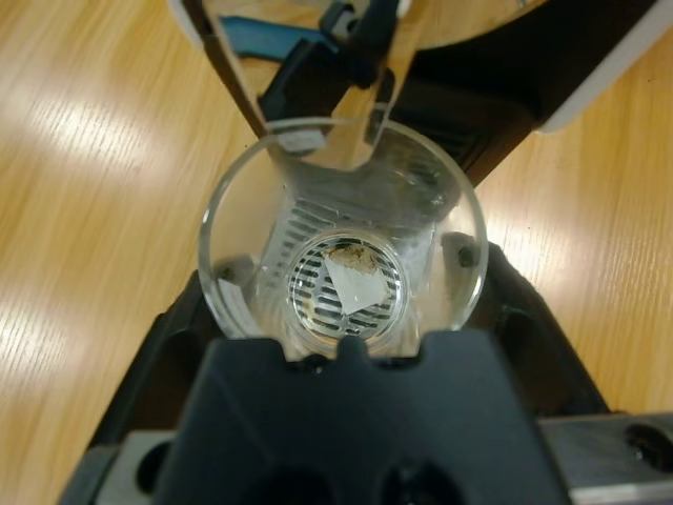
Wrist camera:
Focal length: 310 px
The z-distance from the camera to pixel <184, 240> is 19 cm.
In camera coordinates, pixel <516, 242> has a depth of 19 cm.
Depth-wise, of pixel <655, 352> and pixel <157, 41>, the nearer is pixel <655, 352>.
